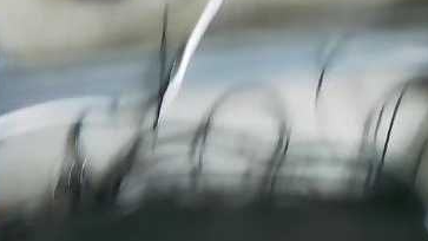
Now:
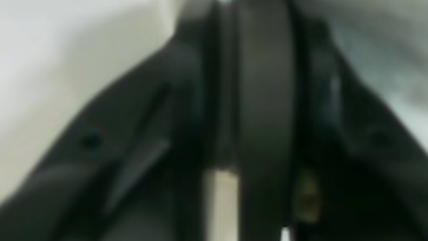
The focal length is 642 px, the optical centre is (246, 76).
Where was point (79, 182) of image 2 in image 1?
on the gripper
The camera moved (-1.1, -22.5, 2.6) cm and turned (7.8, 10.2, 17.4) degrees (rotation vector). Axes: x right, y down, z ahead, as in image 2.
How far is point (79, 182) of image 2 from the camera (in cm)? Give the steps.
Match in image 1: it moves with the camera, so can't triangulate
Estimated depth ≈ 7.6 cm
